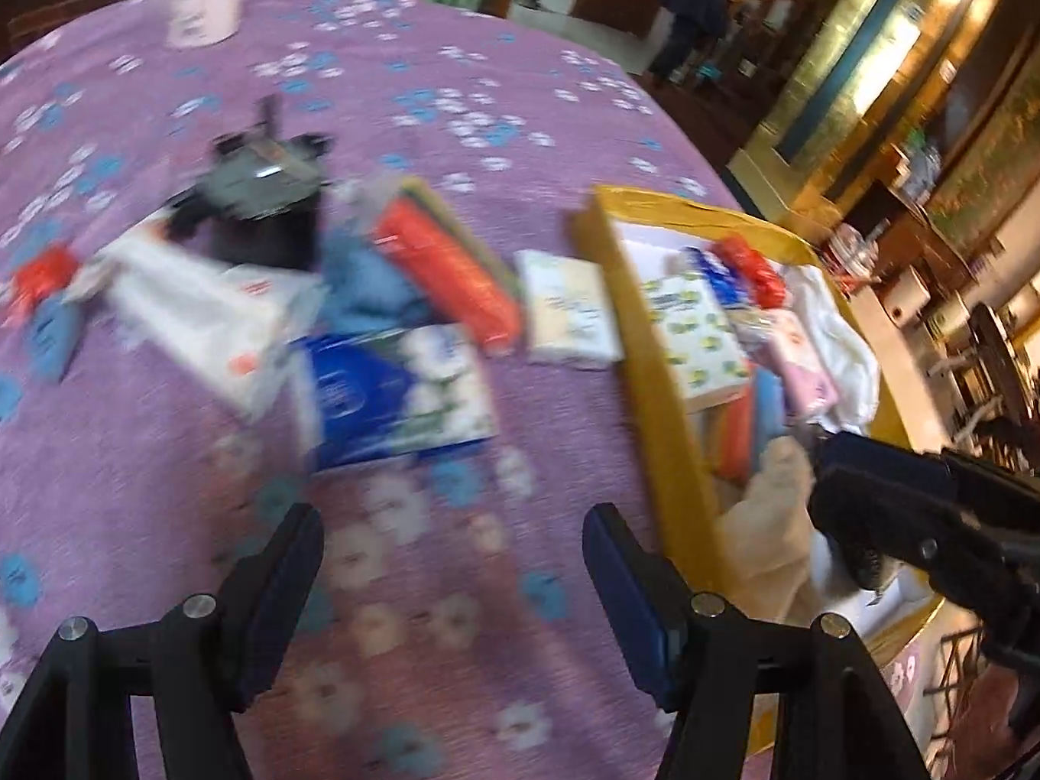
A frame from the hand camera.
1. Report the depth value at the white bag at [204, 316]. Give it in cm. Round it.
~17 cm
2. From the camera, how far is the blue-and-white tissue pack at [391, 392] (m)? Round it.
~0.18 m
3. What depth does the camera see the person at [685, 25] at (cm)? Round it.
~203 cm
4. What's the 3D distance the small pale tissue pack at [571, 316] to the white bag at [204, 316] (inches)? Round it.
~7 in
